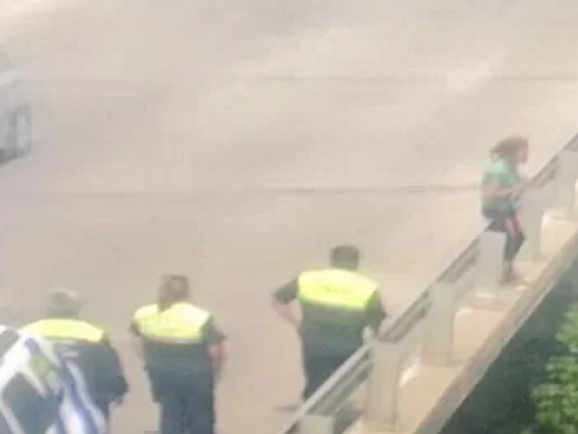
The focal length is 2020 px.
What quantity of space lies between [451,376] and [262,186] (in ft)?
26.4

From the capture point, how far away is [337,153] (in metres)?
22.9

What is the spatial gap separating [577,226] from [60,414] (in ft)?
22.8

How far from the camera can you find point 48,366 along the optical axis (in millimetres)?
11564

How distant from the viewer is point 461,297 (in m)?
14.7

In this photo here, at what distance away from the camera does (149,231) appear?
64.4 ft

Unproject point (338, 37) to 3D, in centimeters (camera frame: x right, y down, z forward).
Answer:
(72, -261, 2930)

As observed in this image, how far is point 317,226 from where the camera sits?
19.9 m

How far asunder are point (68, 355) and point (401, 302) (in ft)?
18.2

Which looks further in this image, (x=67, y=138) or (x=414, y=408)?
(x=67, y=138)

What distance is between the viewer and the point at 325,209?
2051cm

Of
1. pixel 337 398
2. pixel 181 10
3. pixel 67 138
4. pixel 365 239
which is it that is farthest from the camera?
pixel 181 10

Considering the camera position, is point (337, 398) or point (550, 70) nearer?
point (337, 398)

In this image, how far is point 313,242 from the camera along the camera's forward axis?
19333 mm

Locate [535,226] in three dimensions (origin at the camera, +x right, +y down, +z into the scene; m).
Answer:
(1.98, 0.07, 16.14)

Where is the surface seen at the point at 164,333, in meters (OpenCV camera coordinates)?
(-0.76, 0.72, 12.41)

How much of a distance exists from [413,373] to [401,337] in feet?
3.20

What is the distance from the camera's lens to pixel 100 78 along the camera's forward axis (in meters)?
26.5

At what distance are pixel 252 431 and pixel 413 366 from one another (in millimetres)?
1225

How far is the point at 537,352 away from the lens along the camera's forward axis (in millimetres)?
19599

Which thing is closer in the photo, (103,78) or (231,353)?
(231,353)

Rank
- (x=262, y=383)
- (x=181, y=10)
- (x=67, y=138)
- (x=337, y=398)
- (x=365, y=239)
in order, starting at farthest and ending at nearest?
1. (x=181, y=10)
2. (x=67, y=138)
3. (x=365, y=239)
4. (x=262, y=383)
5. (x=337, y=398)

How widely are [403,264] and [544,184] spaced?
2.32m
